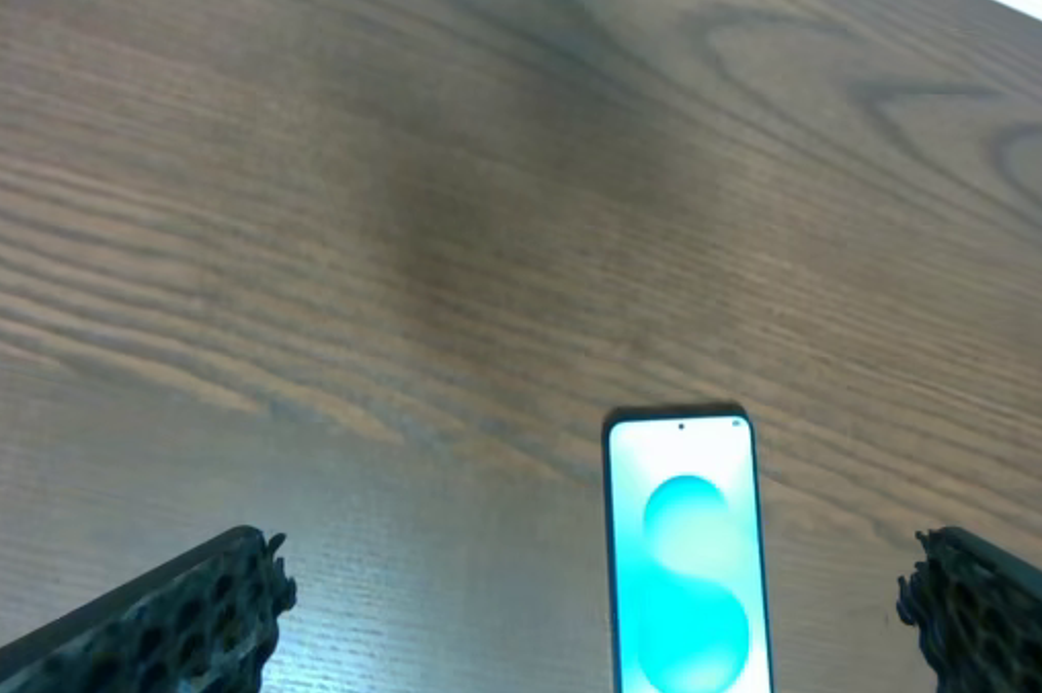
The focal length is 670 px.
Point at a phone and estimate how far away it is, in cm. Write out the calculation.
Pixel: (688, 566)
Opposite edges: (610, 558), (762, 551)
Size in pixels = √((762 − 610)² + (558 − 551)²) = 152 px
True size ≈ 7.4 cm
Distance = focal length × true size / size in pixels = 670 × 7.4 / 152 = 32.6 cm
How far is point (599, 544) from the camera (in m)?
0.310
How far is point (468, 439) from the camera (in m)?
0.303
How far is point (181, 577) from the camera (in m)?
0.076
